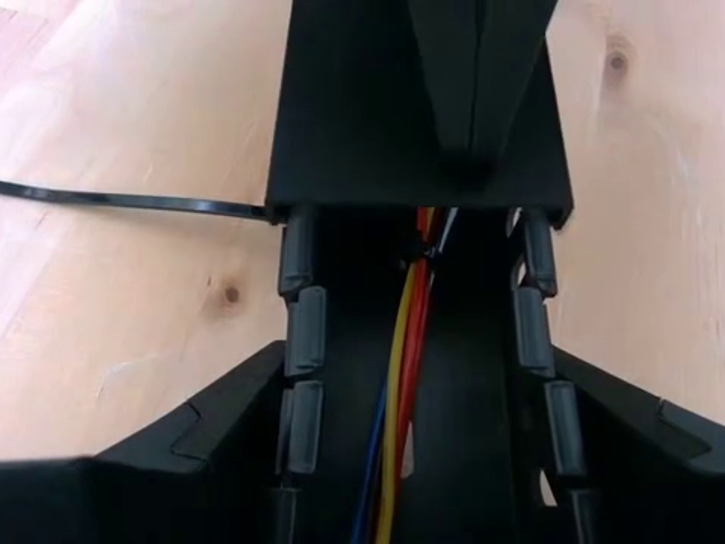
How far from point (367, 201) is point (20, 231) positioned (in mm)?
103

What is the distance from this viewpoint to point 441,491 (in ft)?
0.322

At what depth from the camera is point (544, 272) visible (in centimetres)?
8.6

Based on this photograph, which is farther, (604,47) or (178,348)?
(604,47)

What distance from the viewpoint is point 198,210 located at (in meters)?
0.135

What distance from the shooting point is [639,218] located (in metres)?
0.137

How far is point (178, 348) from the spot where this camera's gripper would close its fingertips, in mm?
58

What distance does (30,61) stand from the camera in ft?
0.518

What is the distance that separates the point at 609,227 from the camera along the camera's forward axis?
13.5 centimetres

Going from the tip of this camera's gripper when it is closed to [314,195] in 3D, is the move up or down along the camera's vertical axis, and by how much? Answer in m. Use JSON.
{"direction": "up", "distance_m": 0.034}

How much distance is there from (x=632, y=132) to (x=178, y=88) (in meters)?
0.142

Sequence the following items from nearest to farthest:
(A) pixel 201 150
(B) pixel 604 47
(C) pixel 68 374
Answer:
(C) pixel 68 374, (A) pixel 201 150, (B) pixel 604 47

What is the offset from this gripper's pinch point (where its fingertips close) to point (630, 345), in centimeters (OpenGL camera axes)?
(5.6, 0.2, -1.2)

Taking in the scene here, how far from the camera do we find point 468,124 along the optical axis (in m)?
0.086

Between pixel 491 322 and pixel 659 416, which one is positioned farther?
pixel 491 322

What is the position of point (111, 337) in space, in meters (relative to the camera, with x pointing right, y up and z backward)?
(-0.062, -0.016, -0.121)

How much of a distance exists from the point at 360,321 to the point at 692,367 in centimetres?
8.4

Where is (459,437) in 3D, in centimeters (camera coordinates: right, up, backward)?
(2.0, -3.4, -10.0)

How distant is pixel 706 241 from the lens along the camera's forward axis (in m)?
0.134

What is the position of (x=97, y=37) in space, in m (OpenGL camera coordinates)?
(-0.088, 0.078, -0.163)

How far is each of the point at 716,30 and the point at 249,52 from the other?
0.162 m

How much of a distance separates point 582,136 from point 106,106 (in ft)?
0.480

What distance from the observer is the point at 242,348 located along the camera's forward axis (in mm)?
121

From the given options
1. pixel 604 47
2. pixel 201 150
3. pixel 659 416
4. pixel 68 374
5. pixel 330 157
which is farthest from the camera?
pixel 604 47

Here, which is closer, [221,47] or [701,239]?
[701,239]

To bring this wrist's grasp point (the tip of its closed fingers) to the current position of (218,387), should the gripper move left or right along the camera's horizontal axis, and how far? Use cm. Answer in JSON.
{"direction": "left", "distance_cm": 3.4}

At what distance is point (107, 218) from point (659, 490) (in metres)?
0.137
